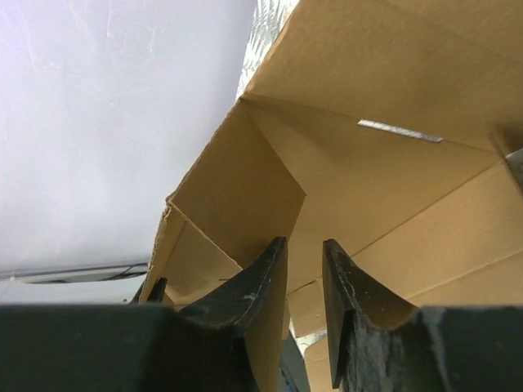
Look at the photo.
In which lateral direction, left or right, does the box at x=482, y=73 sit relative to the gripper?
right
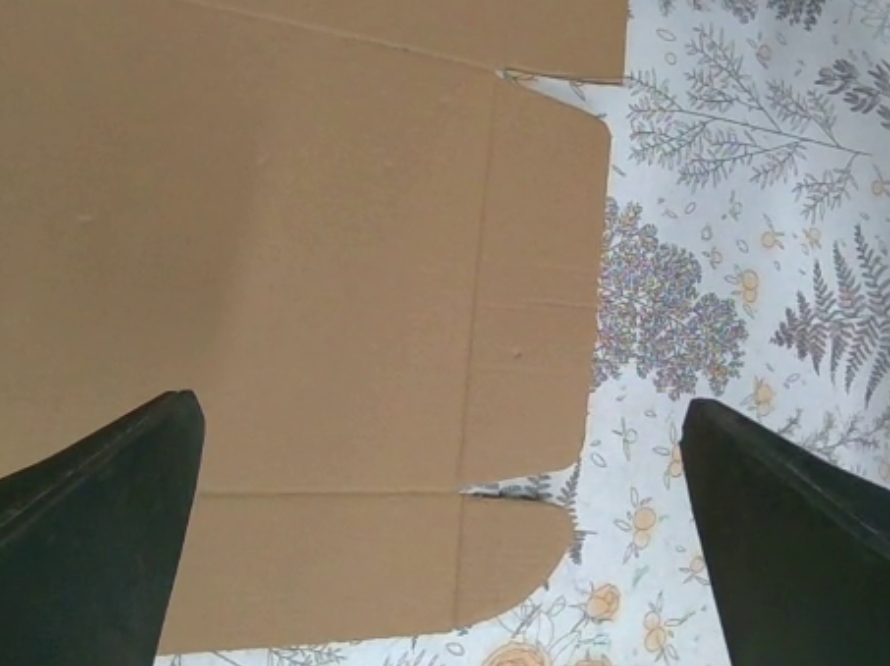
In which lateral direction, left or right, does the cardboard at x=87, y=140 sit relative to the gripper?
left
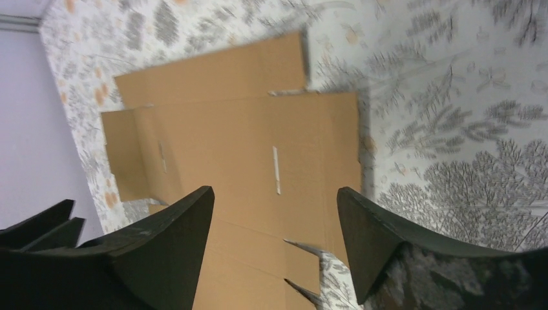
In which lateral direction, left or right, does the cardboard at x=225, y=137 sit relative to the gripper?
left
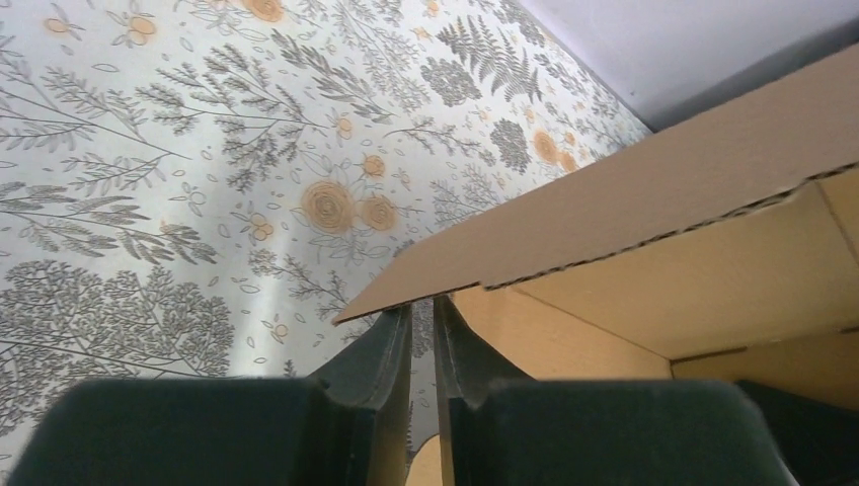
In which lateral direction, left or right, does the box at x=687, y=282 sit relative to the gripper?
right
